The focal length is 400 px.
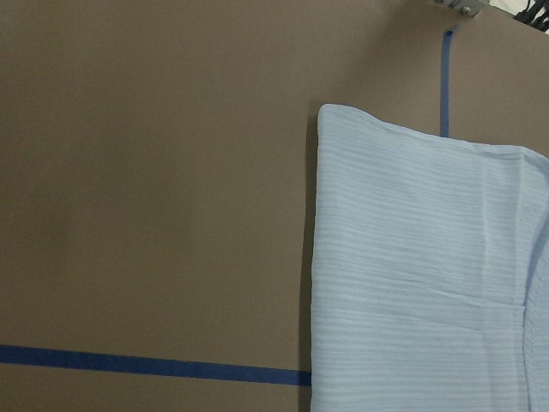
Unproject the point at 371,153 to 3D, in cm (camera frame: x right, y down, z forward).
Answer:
(8.4, -4.8, 34.8)

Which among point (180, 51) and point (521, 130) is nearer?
point (180, 51)

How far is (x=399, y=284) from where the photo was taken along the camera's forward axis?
12.88 inches

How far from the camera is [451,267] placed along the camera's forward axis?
34.8 centimetres

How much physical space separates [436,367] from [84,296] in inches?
10.55

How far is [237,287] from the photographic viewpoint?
0.283m

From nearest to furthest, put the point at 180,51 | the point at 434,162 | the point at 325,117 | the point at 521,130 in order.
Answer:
1. the point at 180,51
2. the point at 325,117
3. the point at 434,162
4. the point at 521,130

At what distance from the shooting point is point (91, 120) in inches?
10.89

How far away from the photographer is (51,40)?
0.917 ft

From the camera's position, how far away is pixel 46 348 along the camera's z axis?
0.238 meters

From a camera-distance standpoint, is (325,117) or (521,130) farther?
(521,130)

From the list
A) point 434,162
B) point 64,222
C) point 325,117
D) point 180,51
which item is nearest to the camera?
point 64,222

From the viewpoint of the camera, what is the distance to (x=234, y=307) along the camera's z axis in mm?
280

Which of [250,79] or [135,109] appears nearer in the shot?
[135,109]

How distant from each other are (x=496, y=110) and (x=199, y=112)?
30.7 cm

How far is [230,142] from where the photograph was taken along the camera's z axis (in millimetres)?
307

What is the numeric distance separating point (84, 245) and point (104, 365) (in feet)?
0.248

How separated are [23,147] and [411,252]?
0.984 feet

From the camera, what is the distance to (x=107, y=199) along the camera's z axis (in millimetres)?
268

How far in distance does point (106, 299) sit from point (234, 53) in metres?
0.211

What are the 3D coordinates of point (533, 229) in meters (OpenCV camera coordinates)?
(0.255, 0.021, 0.391)

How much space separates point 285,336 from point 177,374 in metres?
0.078

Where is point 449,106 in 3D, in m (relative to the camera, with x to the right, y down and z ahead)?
(0.171, -0.099, 0.391)
